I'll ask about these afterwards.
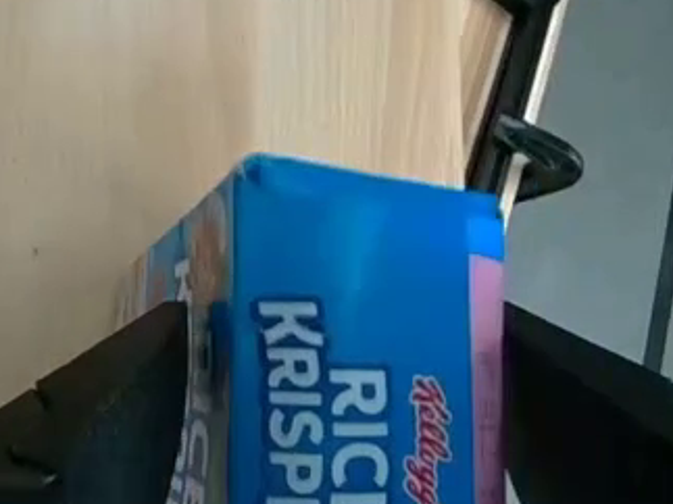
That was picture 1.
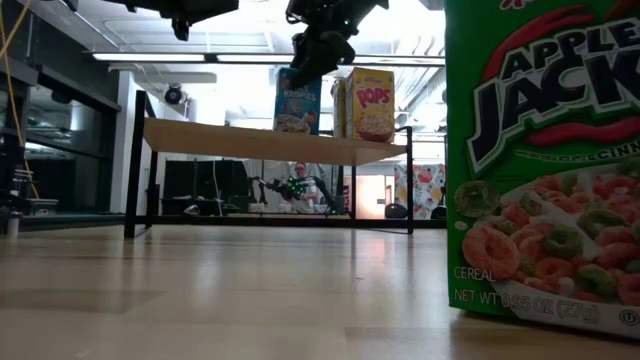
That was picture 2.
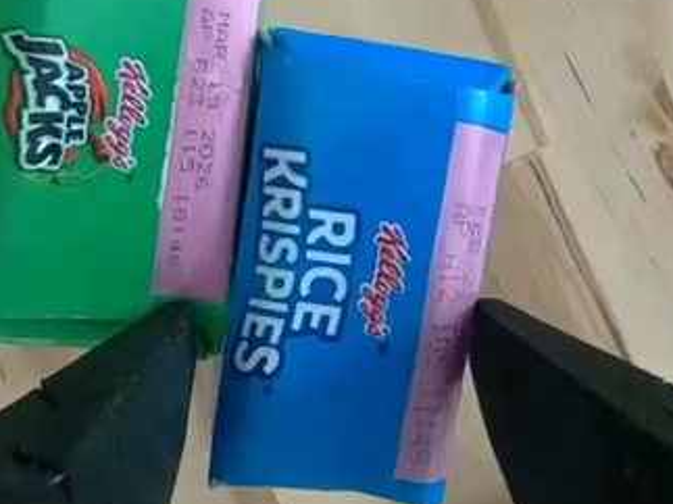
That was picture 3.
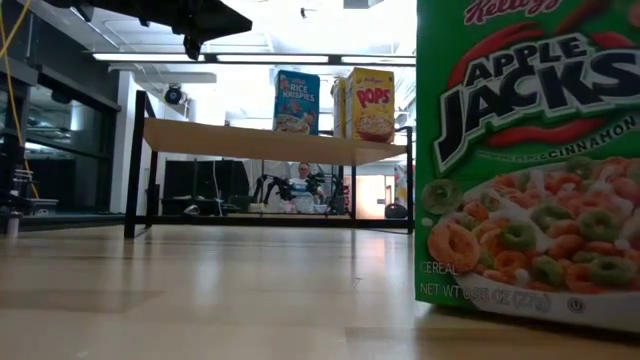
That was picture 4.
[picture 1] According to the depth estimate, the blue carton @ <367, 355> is 0.085 m from the camera.
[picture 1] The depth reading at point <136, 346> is 0.085 m.
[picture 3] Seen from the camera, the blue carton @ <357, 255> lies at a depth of 0.102 m.
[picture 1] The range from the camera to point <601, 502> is 0.077 m.
